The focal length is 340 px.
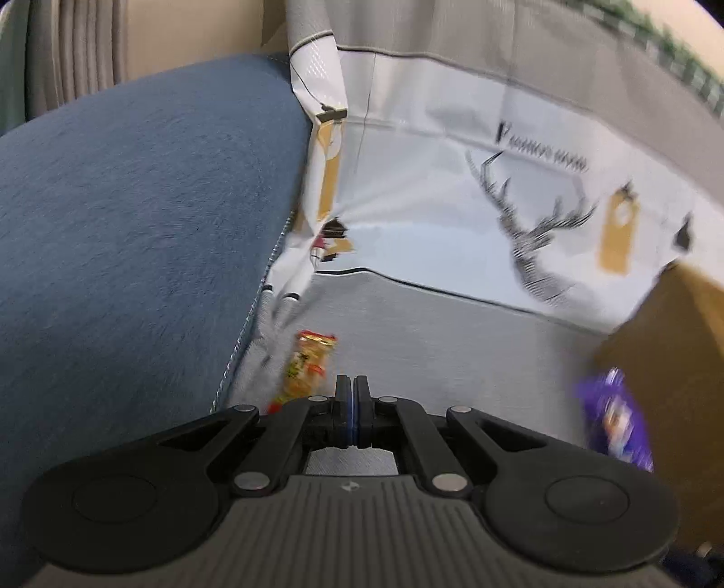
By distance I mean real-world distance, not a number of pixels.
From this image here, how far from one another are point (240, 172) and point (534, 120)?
0.36 metres

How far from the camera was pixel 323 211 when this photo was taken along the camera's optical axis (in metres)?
0.32

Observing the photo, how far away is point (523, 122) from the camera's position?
1.082ft

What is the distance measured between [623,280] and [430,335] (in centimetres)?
35.5

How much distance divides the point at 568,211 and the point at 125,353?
0.47 meters

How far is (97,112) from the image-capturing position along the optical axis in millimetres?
113

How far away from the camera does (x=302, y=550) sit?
0.140 ft

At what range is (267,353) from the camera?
8.60 inches

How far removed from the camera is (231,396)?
0.19 meters

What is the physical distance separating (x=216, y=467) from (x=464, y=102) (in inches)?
16.22

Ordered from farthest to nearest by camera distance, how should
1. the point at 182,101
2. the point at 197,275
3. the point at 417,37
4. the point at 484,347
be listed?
the point at 417,37
the point at 484,347
the point at 182,101
the point at 197,275

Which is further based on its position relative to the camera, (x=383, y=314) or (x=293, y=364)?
(x=383, y=314)

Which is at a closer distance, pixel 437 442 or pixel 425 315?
pixel 437 442

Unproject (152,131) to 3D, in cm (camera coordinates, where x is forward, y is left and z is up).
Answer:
(11.9, 9.2, 7.8)

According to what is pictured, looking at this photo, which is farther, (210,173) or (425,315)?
(425,315)

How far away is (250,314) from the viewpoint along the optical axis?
213mm

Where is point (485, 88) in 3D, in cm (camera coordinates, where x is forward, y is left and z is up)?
(31.6, -15.8, 25.5)

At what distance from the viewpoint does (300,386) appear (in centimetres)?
20.3

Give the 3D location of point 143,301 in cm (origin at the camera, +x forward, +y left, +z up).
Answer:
(9.4, 6.8, 0.1)

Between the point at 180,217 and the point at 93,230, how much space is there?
0.04m

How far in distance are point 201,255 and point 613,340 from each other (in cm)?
32.8

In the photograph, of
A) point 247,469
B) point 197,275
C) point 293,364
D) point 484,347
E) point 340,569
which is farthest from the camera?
point 484,347

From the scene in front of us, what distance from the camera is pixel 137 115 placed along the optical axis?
0.401 feet
